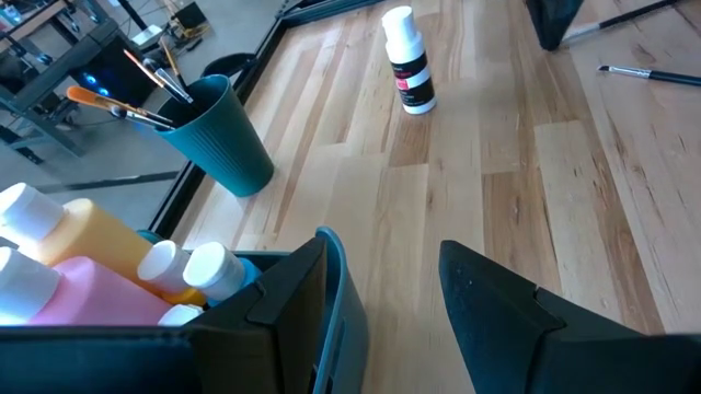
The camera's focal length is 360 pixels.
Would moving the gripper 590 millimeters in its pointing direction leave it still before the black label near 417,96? No.
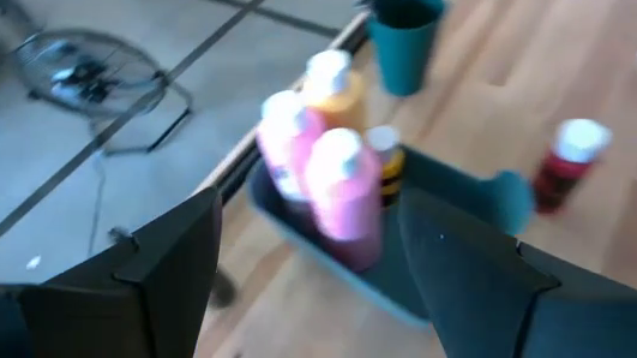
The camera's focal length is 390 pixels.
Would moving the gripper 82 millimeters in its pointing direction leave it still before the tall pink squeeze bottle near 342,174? Yes.
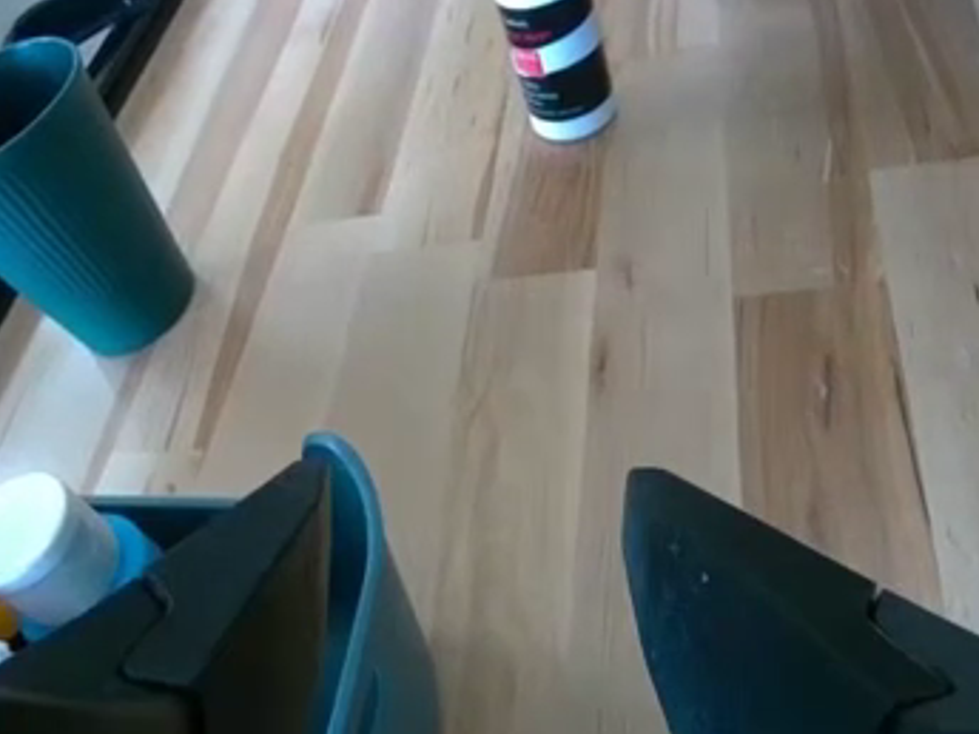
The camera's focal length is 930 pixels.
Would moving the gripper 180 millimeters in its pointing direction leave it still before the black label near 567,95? Yes.
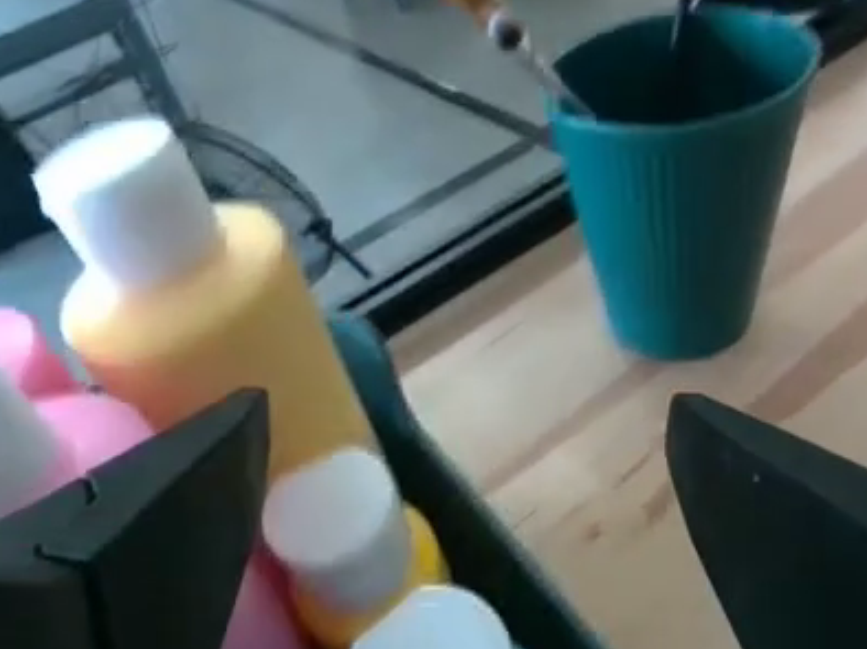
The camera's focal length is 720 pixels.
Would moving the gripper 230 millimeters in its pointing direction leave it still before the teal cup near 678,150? No.
